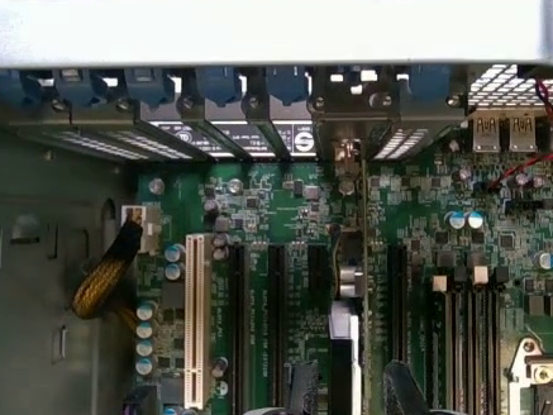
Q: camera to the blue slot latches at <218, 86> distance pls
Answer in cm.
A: Roughly 14.4 centimeters.
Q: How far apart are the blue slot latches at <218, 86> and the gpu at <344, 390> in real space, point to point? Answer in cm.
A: About 11.8 centimeters, straight-line.
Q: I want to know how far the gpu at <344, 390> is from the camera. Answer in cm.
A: The depth is 18.5 centimeters.
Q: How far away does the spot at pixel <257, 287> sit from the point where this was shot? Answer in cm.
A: 26.4 centimeters.
